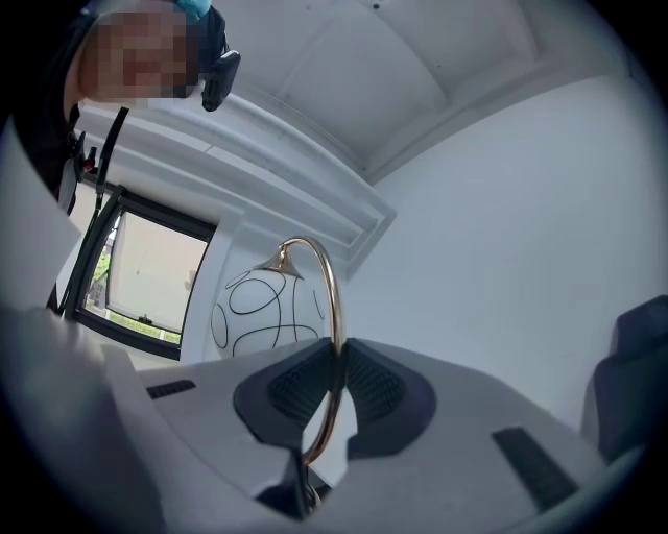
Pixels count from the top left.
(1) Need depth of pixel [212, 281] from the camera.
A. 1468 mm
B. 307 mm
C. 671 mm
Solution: C
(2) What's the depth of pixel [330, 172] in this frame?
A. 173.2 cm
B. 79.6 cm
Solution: B
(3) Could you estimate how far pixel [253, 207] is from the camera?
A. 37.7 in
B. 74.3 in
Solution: A
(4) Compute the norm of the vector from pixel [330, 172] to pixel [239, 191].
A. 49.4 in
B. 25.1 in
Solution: B
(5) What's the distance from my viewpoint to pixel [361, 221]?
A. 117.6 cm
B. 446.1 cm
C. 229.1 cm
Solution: A
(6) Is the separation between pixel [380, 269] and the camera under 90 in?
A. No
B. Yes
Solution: B
